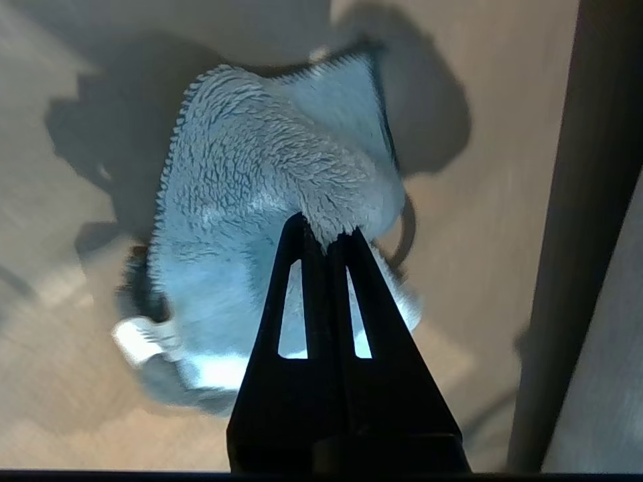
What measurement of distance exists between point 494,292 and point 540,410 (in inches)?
5.20

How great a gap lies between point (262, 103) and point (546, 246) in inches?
7.43

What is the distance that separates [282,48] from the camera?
0.174 metres

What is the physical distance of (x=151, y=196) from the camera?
18.9cm

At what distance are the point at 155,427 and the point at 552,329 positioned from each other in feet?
0.865

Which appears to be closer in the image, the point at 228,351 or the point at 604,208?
the point at 228,351

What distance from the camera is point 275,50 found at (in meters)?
0.173

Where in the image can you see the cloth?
(255, 194)

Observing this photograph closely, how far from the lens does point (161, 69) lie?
0.544ft

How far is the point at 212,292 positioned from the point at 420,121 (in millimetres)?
122

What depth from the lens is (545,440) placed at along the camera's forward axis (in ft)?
1.185

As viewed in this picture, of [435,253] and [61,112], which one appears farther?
[435,253]

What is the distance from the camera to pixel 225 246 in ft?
0.585

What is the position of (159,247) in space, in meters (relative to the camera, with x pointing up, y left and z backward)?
(-0.003, 0.072, -0.188)

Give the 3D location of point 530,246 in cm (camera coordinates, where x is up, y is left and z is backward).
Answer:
(-0.3, -11.9, -26.0)

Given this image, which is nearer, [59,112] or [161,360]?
[59,112]

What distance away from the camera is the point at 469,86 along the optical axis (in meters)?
0.203

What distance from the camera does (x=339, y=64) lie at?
183mm
